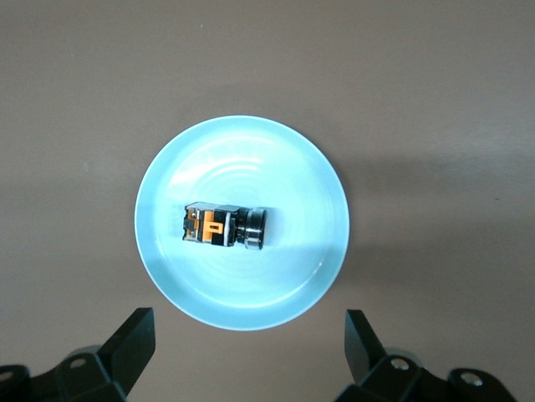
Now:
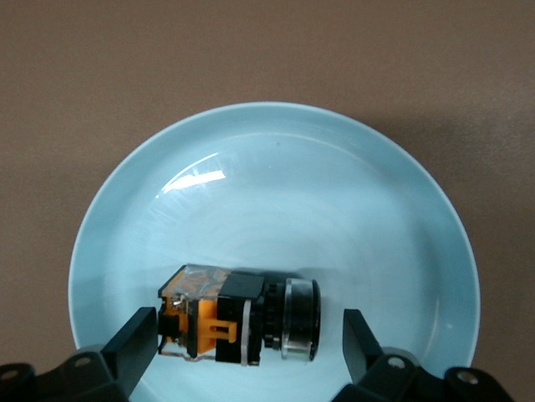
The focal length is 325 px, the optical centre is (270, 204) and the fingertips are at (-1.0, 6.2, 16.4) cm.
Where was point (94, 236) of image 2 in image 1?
[149, 184]
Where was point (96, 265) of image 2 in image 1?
[150, 199]
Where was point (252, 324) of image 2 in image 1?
[230, 224]
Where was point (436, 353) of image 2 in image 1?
[329, 257]
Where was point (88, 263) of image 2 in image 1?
[146, 197]
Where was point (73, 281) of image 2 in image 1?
[137, 206]
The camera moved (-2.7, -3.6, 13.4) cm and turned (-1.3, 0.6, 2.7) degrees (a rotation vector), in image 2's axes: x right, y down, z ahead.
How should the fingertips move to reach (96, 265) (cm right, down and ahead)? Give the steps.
Same point in image 1: (150, 199)
Lens distortion: small
With the camera's turn undone = (150, 199) rotated by (1.3, -0.6, -2.7) degrees = (146, 197)
Disparity in y = 197 - 265 = -68 px
Pixels from centre = 197 - 204 = -7 px
Depth = (focal length * move down - pixels from centre * move ahead) / disparity = (325 * (-3.6) - (-7) * 13.4) / (-68) = (-1170 - (-93.8)) / (-68) = -1076.2 / (-68) = 15.8 cm
Right of the camera = (x - centre x) * depth / focal length = (96 - 270) * 15.8 / 325 = -8.5 cm
Down from the camera = (y - centre y) * depth / focal length = (265 - 204) * 15.8 / 325 = 3.0 cm
Offset = (right, down, depth) - fingertips = (-8.5, 3.0, 15.8) - (-1.0, 6.2, 16.4) = (-7.5, -3.2, -0.6) cm
Between the fingers? no
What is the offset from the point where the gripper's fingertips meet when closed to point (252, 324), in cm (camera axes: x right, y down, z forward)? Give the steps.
Same point in image 1: (230, 224)
Lens distortion: small
With the camera's turn undone = (230, 224) rotated by (1.3, -0.6, -2.7) degrees = (227, 219)
Disparity in y = 219 - 324 = -105 px
Pixels from centre = 219 - 204 = 15 px
Depth = (focal length * move down - pixels from centre * move ahead) / disparity = (325 * (-3.6) - 15 * 13.4) / (-105) = (-1170 - 201) / (-105) = -1371 / (-105) = 13.1 cm
Right of the camera = (x - centre x) * depth / focal length = (252 - 270) * 13.1 / 325 = -0.7 cm
Down from the camera = (y - centre y) * depth / focal length = (324 - 204) * 13.1 / 325 = 4.8 cm
Offset = (right, down, depth) - fingertips = (-0.7, 4.8, 13.1) - (-1.0, 6.2, 16.4) = (0.3, -1.4, -3.3) cm
Between the fingers? maybe
